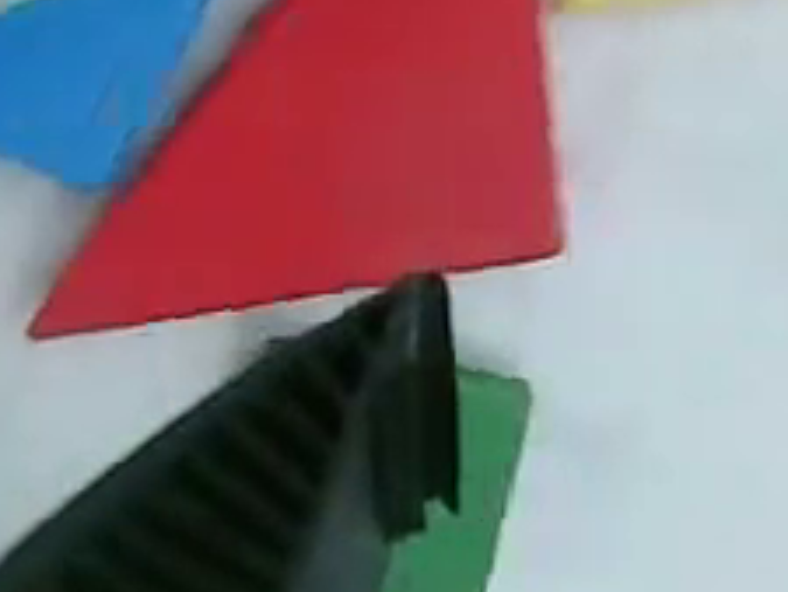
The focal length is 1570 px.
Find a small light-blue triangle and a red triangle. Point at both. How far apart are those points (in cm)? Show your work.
Small light-blue triangle: at (57, 82), depth ~ 18.7 cm
Red triangle: at (365, 145), depth ~ 19.4 cm
Gap in the image plane ~ 3.6 cm
Depth gap = 19.4 - 18.7 = 0.7 cm
Distance = sqrt(gap in the image plane**2 + depth gap**2) = sqrt(3.6**2 + 0.7**2) = 3.7 cm
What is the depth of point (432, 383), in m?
0.12
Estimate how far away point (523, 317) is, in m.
0.21
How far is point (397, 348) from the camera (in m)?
0.12
